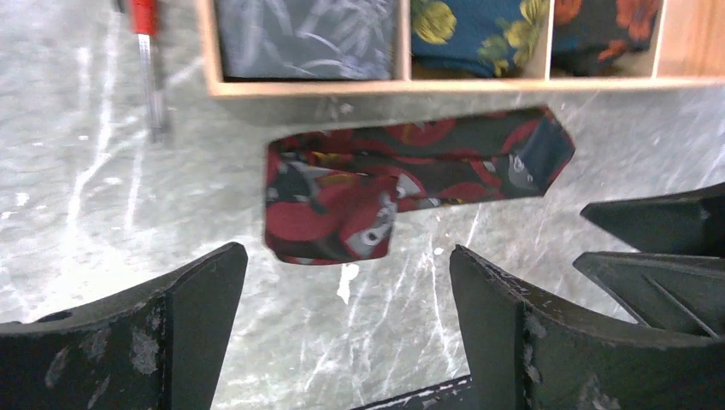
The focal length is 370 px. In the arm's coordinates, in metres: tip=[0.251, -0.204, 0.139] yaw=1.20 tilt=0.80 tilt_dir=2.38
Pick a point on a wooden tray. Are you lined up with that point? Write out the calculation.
Wooden tray: at (683, 61)
Spot straight below the gripper: (305, 218)
Offset right in the picture ≈ 0.386 m
Offset up in the picture ≈ 0.128 m
Picture right, in the arm's axes = (cos(yaw), sin(yaw)) = (cos(1.20), sin(1.20)) = (0.362, 0.932)
Picture up, in the arm's axes = (-sin(yaw), cos(yaw)) = (-0.932, 0.362)
Move = offset right × picture right + offset up × picture up = 0.386 × (0.362, 0.932) + 0.128 × (-0.932, 0.362) = (0.020, 0.406) m
New position = tip + move = (0.251, -0.204) + (0.020, 0.406) = (0.271, 0.202) m
Distance to move = √(0.020² + 0.406²) = 0.406 m
Lined up (within 0.02 m)? 0.406 ≥ 0.02, so no
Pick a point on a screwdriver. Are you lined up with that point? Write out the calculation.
Screwdriver: at (155, 110)
Spot straight below the gripper: (305, 218)
Offset right in the picture ≈ -0.082 m
Offset up in the picture ≈ 0.062 m
Picture right, in the arm's axes = (cos(yaw), sin(yaw)) = (cos(1.20), sin(1.20)) = (0.362, 0.932)
Picture up, in the arm's axes = (-sin(yaw), cos(yaw)) = (-0.932, 0.362)
Move = offset right × picture right + offset up × picture up = -0.082 × (0.362, 0.932) + 0.062 × (-0.932, 0.362) = (-0.087, -0.054) m
New position = tip + move = (0.251, -0.204) + (-0.087, -0.054) = (0.164, -0.258) m
Distance to move = √((-0.087)² + (-0.054)²) = 0.102 m
Lined up (within 0.02 m)? 0.102 ≥ 0.02, so no
